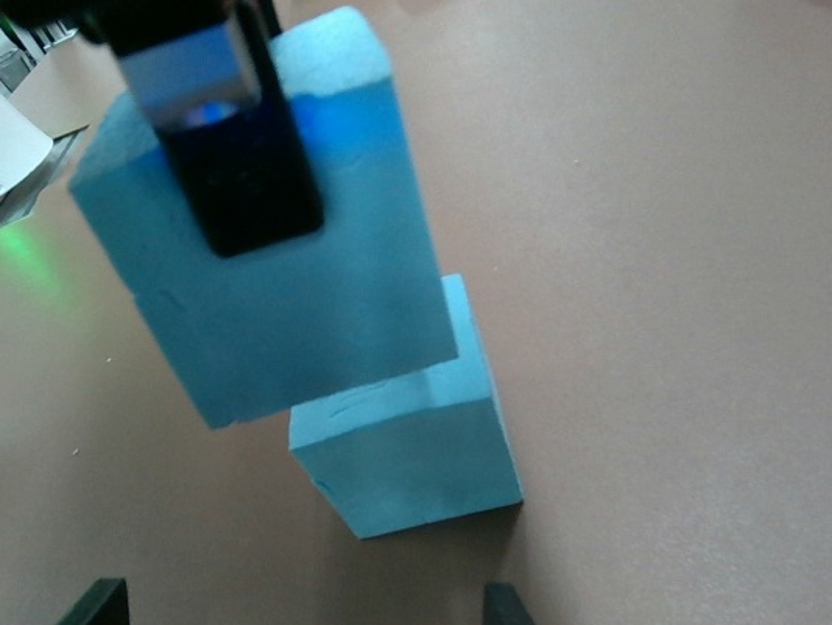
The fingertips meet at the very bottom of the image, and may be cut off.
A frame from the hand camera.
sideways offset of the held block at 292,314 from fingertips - Left: 0.1 inches.
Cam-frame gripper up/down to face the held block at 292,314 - Up.
